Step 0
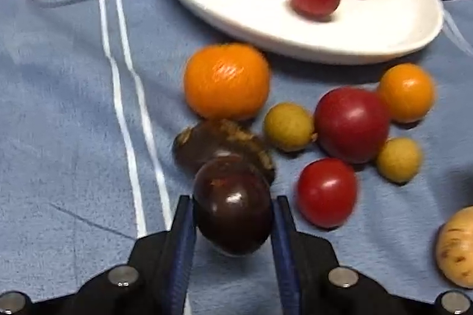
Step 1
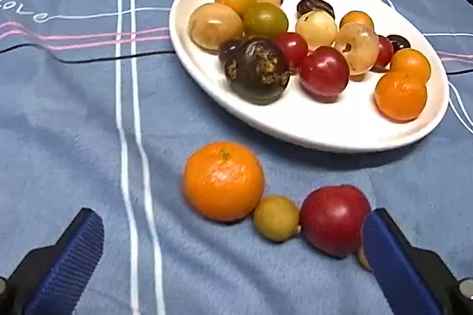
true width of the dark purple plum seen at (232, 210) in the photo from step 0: 2.3 cm
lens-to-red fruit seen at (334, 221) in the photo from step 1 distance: 19.1 cm
